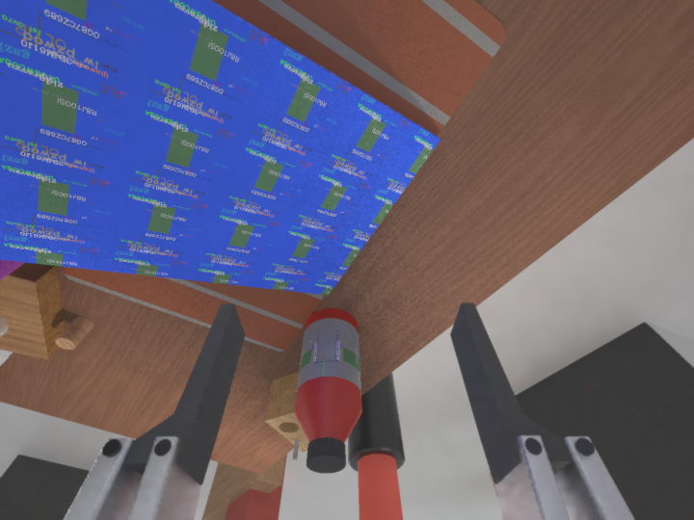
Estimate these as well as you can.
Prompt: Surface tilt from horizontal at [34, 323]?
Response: 0°

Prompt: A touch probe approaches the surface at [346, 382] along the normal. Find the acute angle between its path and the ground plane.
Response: 0°

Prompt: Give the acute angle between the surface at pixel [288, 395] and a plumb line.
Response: 0°

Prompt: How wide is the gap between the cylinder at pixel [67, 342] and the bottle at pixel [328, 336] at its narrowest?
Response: 23.2 centimetres

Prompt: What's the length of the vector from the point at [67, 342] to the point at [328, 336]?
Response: 26.6 centimetres

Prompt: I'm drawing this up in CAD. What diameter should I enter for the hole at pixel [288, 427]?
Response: 2.4 centimetres

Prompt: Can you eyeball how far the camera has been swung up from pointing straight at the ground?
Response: 35°

